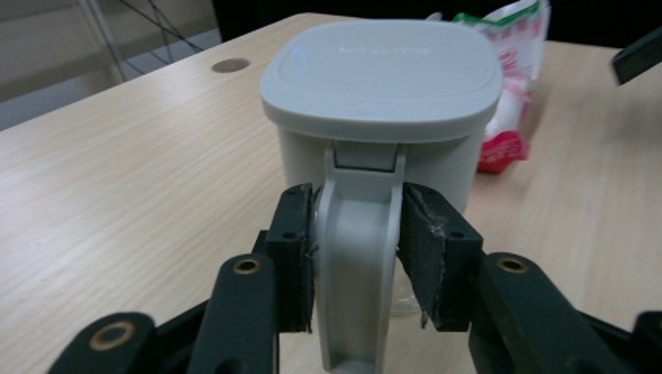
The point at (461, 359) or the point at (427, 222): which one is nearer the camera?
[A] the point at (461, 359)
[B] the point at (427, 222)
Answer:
B
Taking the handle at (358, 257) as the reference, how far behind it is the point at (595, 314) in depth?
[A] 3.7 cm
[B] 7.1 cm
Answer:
B
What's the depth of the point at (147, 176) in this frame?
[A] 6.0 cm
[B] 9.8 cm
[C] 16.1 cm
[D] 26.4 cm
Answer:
D
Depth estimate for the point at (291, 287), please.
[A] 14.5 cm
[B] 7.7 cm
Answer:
B
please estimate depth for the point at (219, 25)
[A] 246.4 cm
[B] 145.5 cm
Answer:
B
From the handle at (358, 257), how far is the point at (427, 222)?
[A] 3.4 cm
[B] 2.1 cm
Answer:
B
